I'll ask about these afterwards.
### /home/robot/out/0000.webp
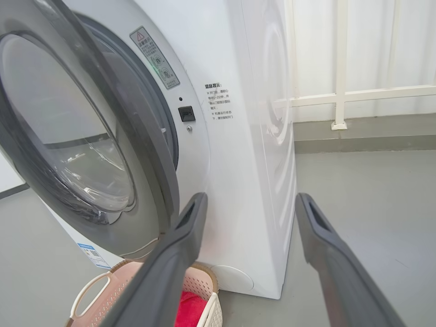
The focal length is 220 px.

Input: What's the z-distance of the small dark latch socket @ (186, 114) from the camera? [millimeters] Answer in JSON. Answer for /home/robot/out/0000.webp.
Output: {"estimate_mm": 367}
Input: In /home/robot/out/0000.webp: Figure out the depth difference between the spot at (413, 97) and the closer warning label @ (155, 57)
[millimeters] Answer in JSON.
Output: {"estimate_mm": 772}
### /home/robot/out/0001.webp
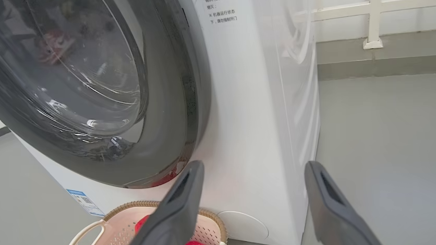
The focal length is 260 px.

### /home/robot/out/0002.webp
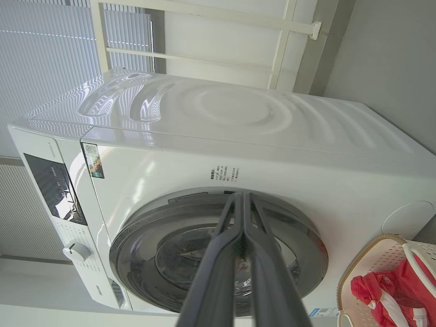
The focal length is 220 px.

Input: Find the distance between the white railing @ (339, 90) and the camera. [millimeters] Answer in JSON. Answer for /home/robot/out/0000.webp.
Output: {"estimate_mm": 1119}
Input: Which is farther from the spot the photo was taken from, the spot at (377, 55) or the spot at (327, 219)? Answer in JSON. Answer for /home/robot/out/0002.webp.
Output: {"estimate": "spot at (377, 55)"}
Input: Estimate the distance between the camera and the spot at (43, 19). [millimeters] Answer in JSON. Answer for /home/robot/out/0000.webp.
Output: {"estimate_mm": 218}
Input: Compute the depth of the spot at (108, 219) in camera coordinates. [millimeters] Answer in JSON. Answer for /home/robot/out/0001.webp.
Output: {"estimate_mm": 582}
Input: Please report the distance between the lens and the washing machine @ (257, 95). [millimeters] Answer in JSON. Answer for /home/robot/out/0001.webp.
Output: {"estimate_mm": 323}
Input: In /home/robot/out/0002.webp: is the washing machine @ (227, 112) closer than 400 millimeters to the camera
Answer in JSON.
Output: {"estimate": false}
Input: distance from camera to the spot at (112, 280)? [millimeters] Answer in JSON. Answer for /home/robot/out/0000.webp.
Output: {"estimate_mm": 573}
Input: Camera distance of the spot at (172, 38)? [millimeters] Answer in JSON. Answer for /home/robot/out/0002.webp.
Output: {"estimate_mm": 1274}
